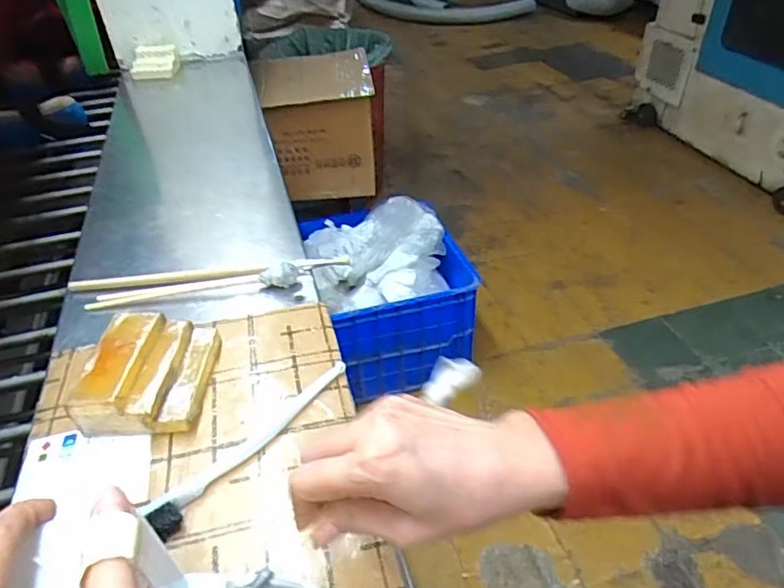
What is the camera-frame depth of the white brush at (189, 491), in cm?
38.8
